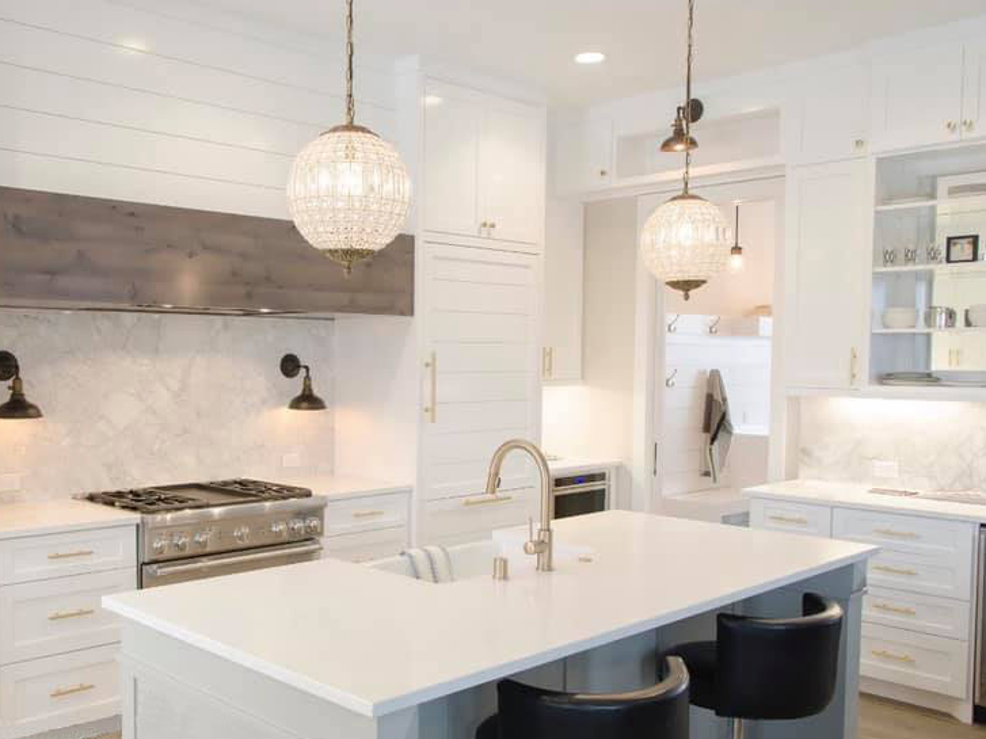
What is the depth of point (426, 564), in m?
2.684
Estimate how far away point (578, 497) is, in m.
5.180
